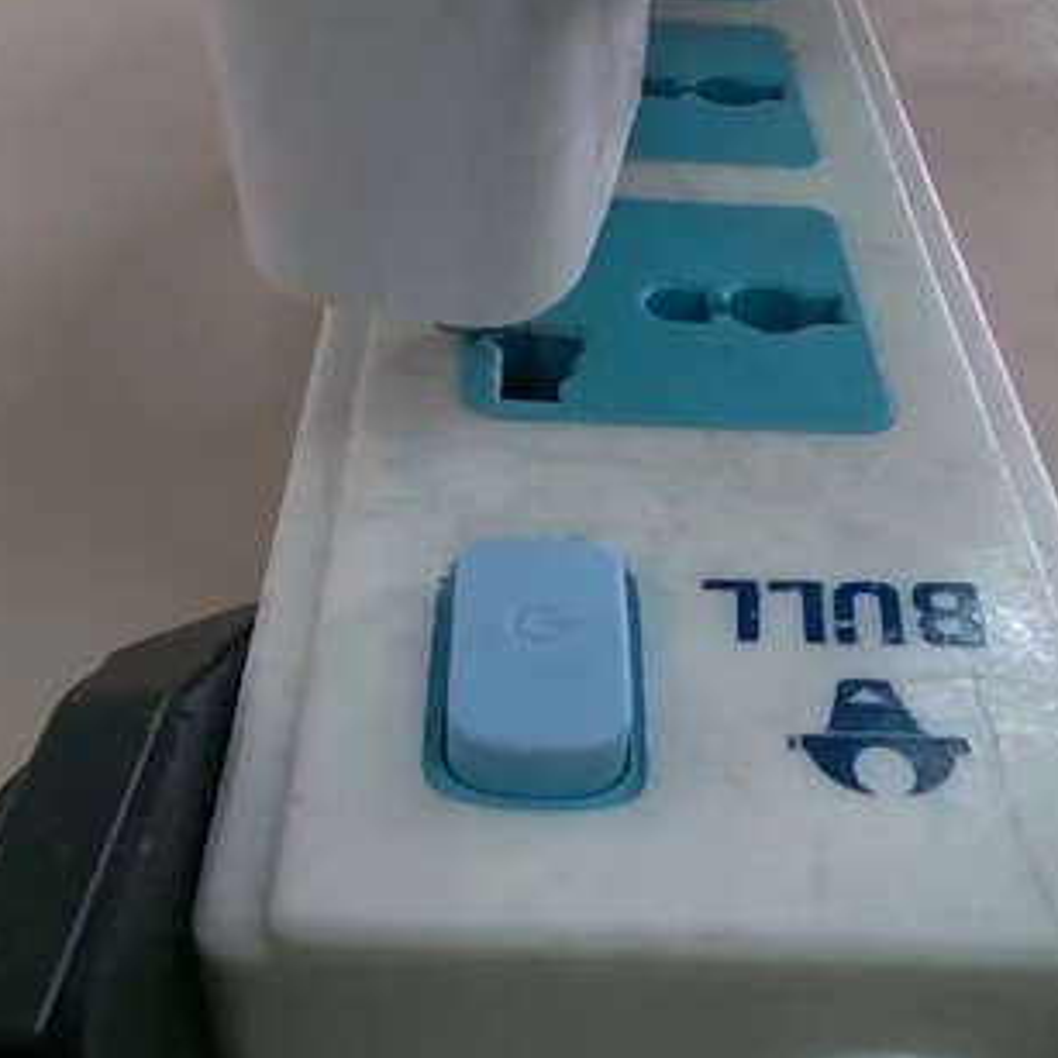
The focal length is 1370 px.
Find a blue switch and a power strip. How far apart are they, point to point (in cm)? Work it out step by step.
Blue switch: pixel (535, 642), depth ≈ 8.5 cm
Power strip: pixel (880, 894), depth ≈ 7.4 cm
Difference across the image ≈ 2.3 cm
Depth difference = 8.5 − 7.4 = 1.1 cm
Total distance = √(difference across the image² + depth difference²) = √(2.3² + 1.1²) = 2.5 cm
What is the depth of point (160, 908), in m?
0.070
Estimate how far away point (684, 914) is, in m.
0.075
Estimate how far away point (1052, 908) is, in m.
0.074
